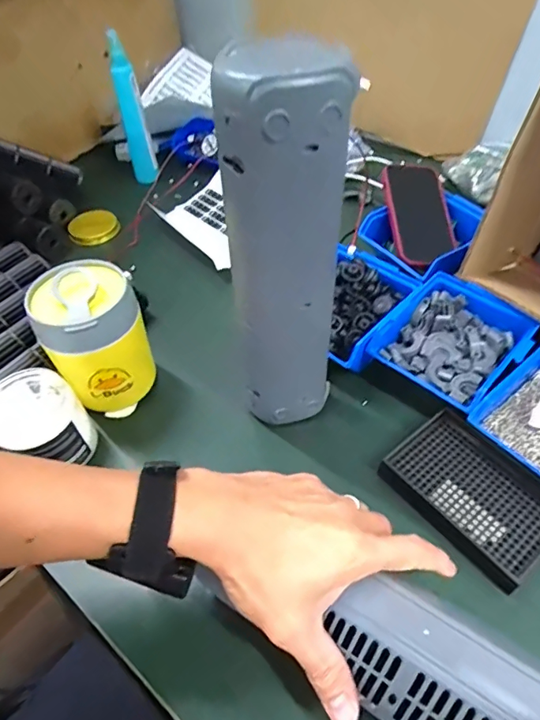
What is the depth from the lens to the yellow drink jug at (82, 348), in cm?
45.8
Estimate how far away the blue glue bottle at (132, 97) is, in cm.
71.2
